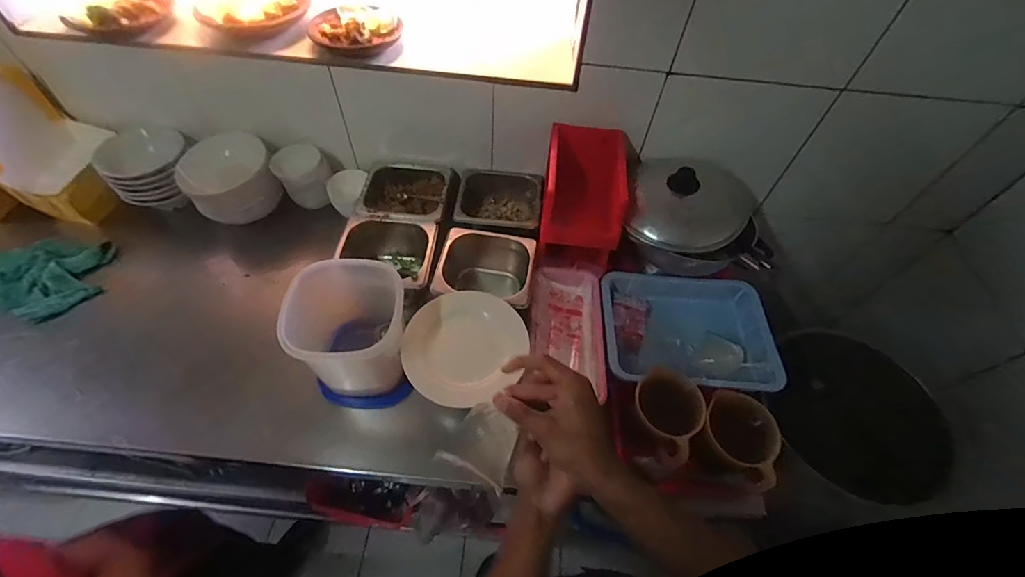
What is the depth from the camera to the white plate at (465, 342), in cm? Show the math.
Edges: (400, 349), (529, 349)
Physical size across the view ≈ 20.0 cm
Size in the image = 529 − 400 = 129 px
Focal length ≈ 440 px
Depth = focal length × physical size / size in the image = 440 × 20.0 / 129 = 68.2 cm
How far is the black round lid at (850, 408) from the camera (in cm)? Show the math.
Edges: (779, 344), (948, 480)
Physical size across the view ≈ 47.2 cm
Size in the image = √((948 − 779)² + (480 − 344)²) = 217 px
Depth = focal length × physical size / size in the image = 440 × 47.2 / 217 = 95.7 cm
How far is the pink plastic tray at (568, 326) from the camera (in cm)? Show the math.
Edges: (589, 270), (599, 402)
Physical size across the view ≈ 23.3 cm
Size in the image = √((599 − 589)² + (402 − 270)²) = 132 px
Depth = focal length × physical size / size in the image = 440 × 23.3 / 132 = 77.7 cm
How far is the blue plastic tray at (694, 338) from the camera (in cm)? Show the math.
Edges: (604, 331), (776, 343)
Physical size across the view ≈ 31.7 cm
Size in the image = √((776 − 604)² + (343 − 331)²) = 172 px
Depth = focal length × physical size / size in the image = 440 × 31.7 / 172 = 81.1 cm
